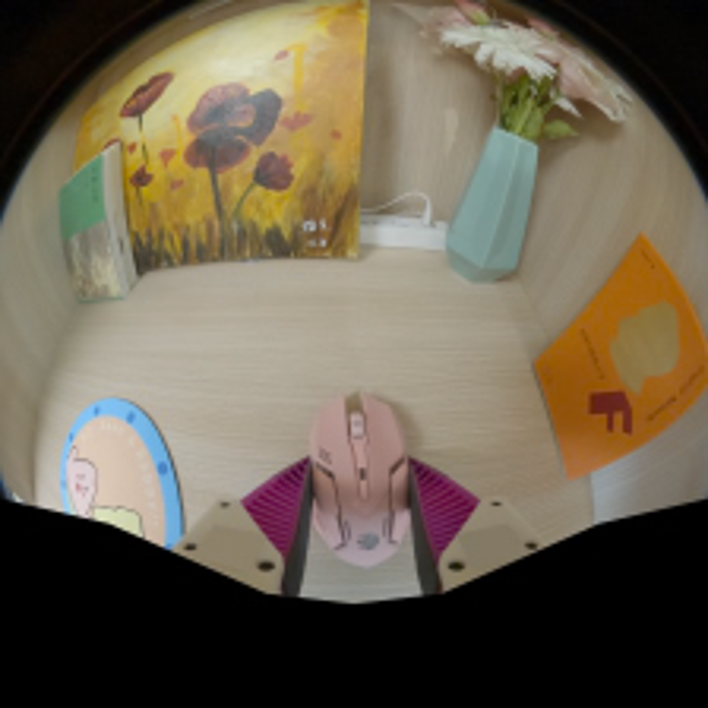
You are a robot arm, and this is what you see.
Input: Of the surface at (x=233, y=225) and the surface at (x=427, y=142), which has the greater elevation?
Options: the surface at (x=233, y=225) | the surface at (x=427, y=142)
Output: the surface at (x=427, y=142)
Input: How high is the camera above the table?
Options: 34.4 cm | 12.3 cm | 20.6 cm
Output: 20.6 cm
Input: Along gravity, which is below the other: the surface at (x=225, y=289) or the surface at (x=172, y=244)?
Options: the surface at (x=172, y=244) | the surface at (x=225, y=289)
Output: the surface at (x=225, y=289)
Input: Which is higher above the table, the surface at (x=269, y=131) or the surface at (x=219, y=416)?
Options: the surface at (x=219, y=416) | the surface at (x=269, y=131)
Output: the surface at (x=269, y=131)
